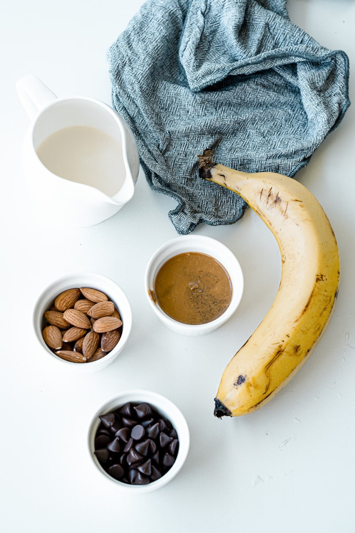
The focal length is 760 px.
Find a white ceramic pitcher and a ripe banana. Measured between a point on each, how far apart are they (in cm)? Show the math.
White ceramic pitcher: at (61, 188), depth ≈ 53.4 cm
Ripe banana: at (294, 287), depth ≈ 56.0 cm
Difference across the image ≈ 18.0 cm
Depth difference = 56.0 - 53.4 = 2.6 cm
Total distance = √(difference across the image² + depth difference²) = √(18.0² + 2.6²) = 18.2 cm
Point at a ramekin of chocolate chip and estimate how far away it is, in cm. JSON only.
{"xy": [138, 440], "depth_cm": 53.8}
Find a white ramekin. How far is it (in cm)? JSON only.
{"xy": [161, 410], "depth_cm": 55.6}
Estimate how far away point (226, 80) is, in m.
0.647
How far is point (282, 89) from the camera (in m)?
0.654
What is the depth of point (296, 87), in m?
0.653
